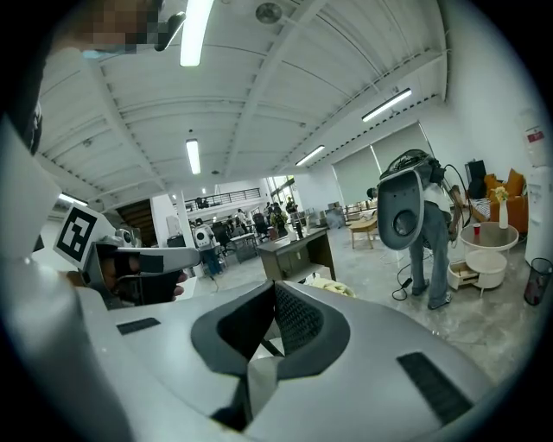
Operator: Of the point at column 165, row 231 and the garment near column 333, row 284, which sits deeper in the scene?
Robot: The point at column 165, row 231.
